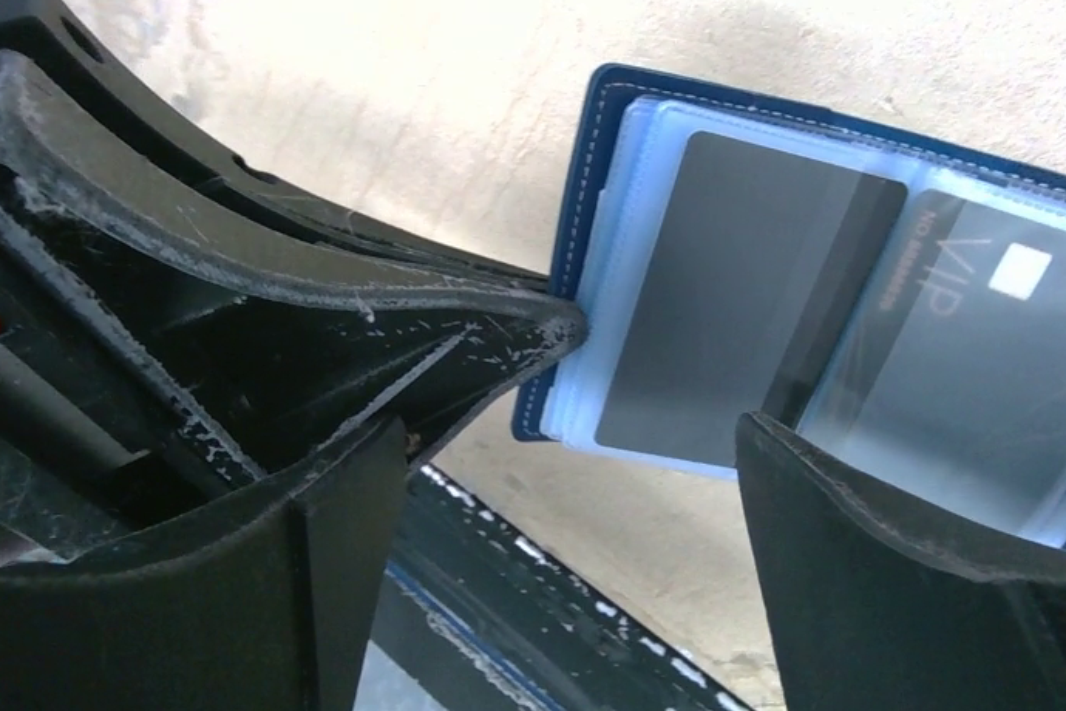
If a grasp were aimed at the exact centre of this view, on which side of the grey VIP card located at <1012, 316> would the gripper close, right or left?
Answer: left
Reading across the image the way English is read, which one comes later, the dark grey credit card located at <779, 221> or the grey VIP card located at <1012, 316>?
Answer: the grey VIP card
Suppose a robot must pull the dark grey credit card located at <779, 221>, not push it, so it lines up with the image centre. Which side of the dark grey credit card located at <779, 221> should the gripper hold, right or left?
Answer: left
